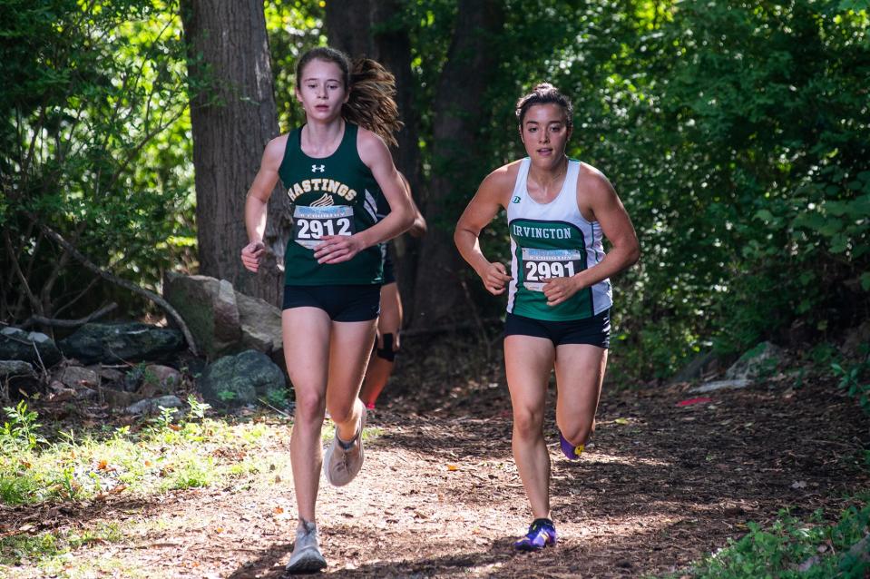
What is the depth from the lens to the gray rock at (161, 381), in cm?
1726.6
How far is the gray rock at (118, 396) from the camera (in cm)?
1653.1
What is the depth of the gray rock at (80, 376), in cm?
1701.6
